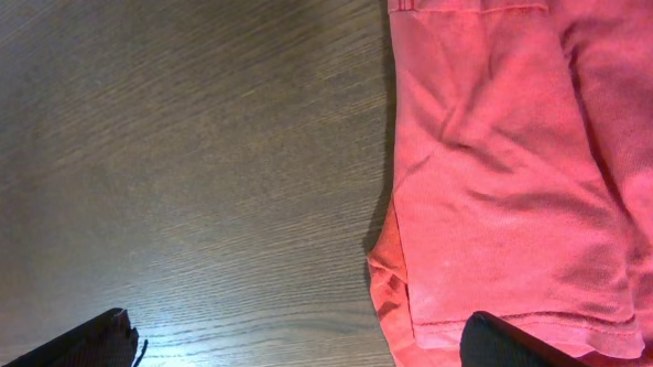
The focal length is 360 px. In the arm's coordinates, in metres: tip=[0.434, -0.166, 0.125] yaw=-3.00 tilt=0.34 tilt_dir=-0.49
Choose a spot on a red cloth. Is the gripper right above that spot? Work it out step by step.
Red cloth: pixel (517, 237)
Where the gripper would land: (357, 206)
Offset right in the image ≈ 0.087 m
Offset up in the image ≈ -0.008 m
Image right, in the arm's axes = (cos(yaw), sin(yaw)) = (cos(-3.00), sin(-3.00)) = (-0.990, -0.141)
Image up, in the arm's axes = (-sin(yaw), cos(yaw)) = (0.141, -0.990)
Move = offset right × image right + offset up × image up = 0.087 × (-0.990, -0.141) + (-0.008) × (0.141, -0.990) = (-0.087, -0.004) m
Goal = tip + move = (0.434, -0.166) + (-0.087, -0.004) = (0.347, -0.170) m
Length of the move = √((-0.087)² + (-0.004)²) = 0.087 m
Lined up (within 0.02 m)? 0.087 ≥ 0.02, so no
